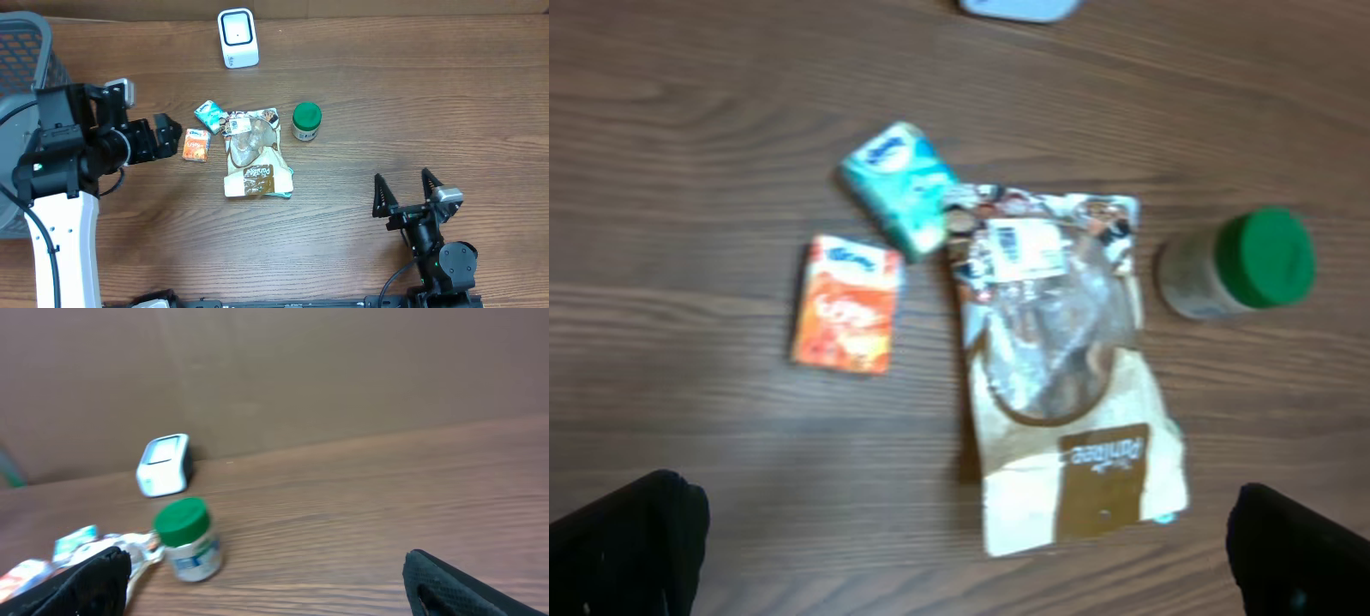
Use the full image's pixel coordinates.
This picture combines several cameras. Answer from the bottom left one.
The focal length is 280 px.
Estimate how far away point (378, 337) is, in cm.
50.8
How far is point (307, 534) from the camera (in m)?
0.369
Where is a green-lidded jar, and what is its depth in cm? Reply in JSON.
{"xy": [187, 539], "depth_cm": 30.9}
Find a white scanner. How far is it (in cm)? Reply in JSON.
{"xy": [163, 466], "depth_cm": 54.8}
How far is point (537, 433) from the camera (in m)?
0.450
